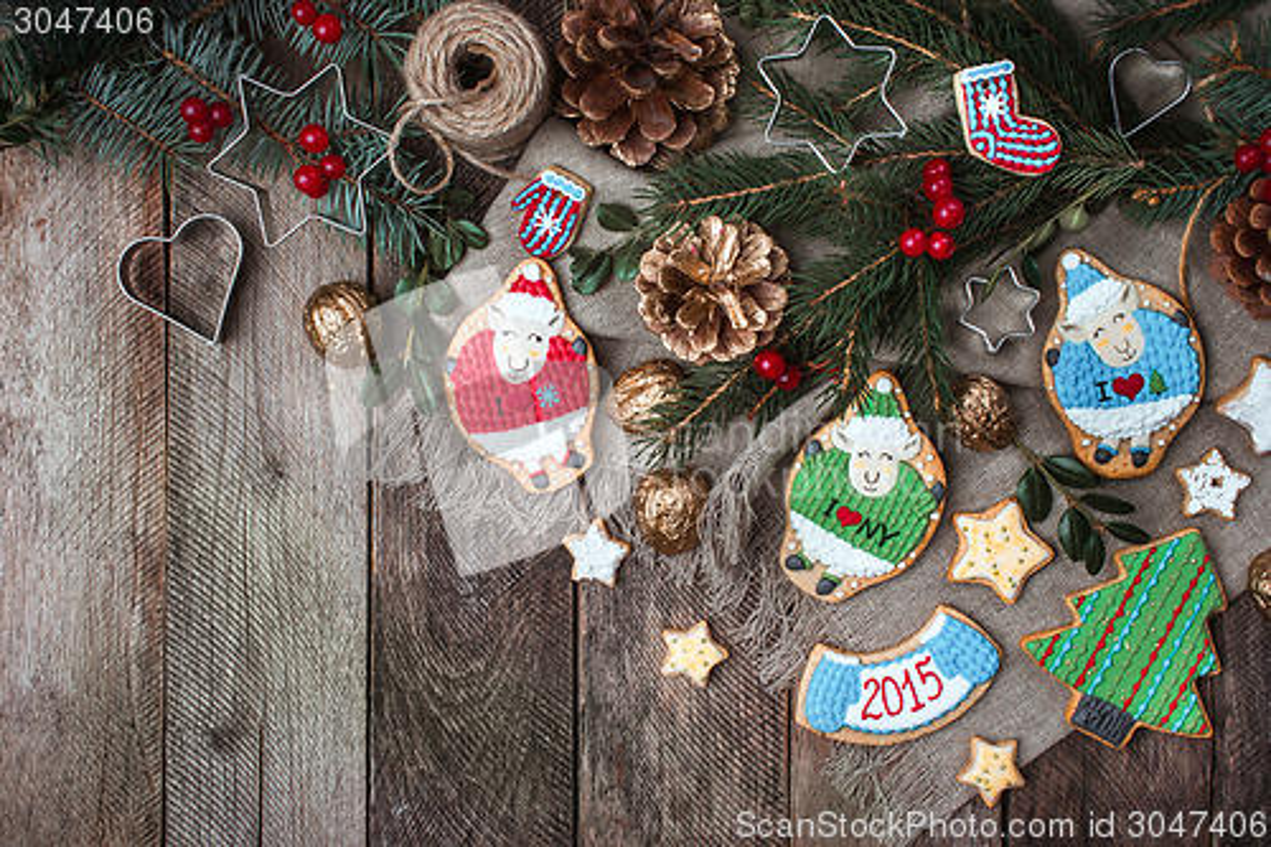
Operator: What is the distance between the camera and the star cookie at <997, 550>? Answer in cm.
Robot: around 53 centimetres
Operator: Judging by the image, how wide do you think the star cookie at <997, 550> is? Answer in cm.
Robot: around 5 centimetres
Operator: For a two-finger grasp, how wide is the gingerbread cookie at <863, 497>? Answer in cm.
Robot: around 7 centimetres
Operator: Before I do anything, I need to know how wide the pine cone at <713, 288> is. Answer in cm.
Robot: around 7 centimetres
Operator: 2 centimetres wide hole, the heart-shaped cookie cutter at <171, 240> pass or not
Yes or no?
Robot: no
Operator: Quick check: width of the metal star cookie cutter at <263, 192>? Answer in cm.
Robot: around 8 centimetres
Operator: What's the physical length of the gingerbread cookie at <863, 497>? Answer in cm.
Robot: around 11 centimetres
